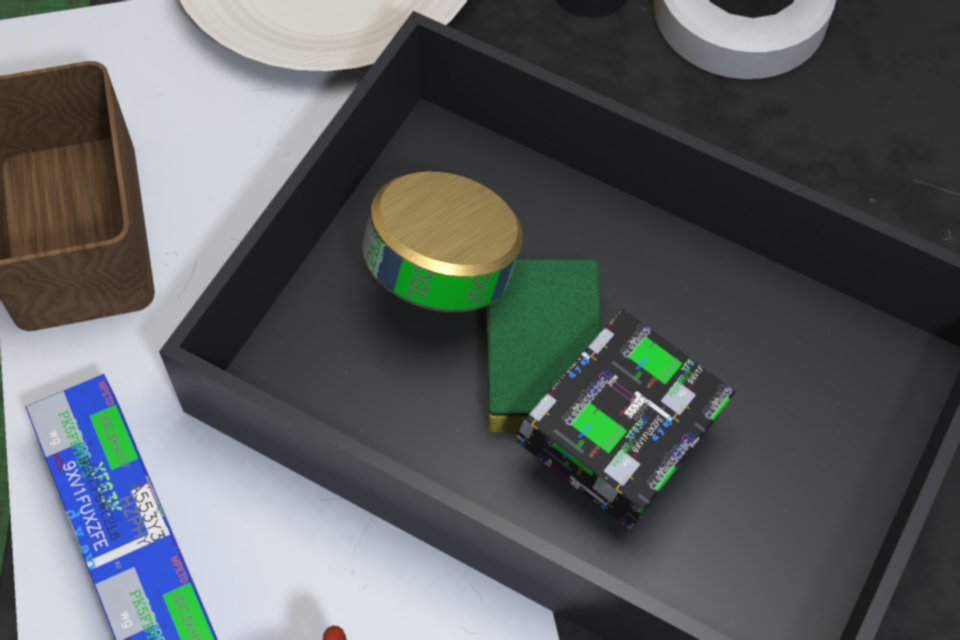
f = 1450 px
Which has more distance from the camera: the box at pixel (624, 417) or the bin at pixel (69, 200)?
The bin.
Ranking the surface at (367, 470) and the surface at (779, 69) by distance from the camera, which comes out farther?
The surface at (779, 69).
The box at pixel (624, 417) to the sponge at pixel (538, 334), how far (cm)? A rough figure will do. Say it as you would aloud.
Eight centimetres.
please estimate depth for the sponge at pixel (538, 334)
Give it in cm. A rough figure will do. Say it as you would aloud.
Eighty-one centimetres.
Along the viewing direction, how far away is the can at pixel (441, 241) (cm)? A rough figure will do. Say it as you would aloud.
Seventy-eight centimetres.
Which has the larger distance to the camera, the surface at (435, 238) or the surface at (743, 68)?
The surface at (743, 68).
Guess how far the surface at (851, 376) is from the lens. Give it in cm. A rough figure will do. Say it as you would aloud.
Eighty-three centimetres.
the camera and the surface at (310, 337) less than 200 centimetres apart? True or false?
True.
